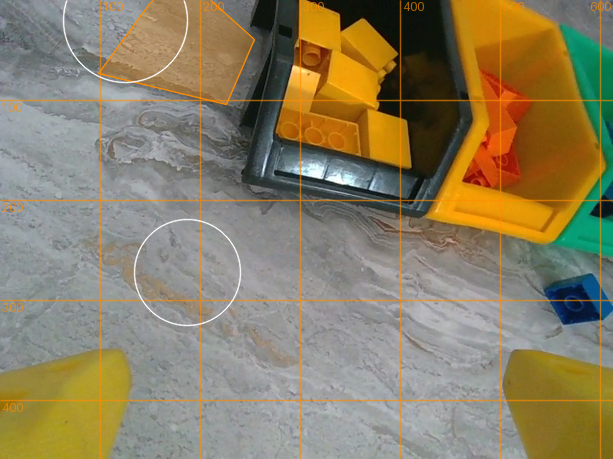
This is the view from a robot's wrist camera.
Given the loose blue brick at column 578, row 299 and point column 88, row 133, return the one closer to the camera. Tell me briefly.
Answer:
Going with point column 88, row 133.
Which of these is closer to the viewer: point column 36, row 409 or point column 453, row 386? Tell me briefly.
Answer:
It looks like point column 36, row 409 is nearer.
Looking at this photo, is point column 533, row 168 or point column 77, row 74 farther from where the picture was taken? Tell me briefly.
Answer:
Point column 533, row 168 is the more distant one.
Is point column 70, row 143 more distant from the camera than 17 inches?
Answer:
No.
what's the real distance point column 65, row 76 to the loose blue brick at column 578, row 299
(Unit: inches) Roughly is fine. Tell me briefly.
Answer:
It comes to 15 inches.
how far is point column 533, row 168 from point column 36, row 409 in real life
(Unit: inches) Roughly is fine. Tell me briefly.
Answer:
13 inches
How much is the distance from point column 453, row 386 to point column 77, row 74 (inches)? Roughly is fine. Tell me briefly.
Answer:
Close to 12 inches.
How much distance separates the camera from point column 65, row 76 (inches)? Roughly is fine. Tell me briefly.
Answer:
8 inches.
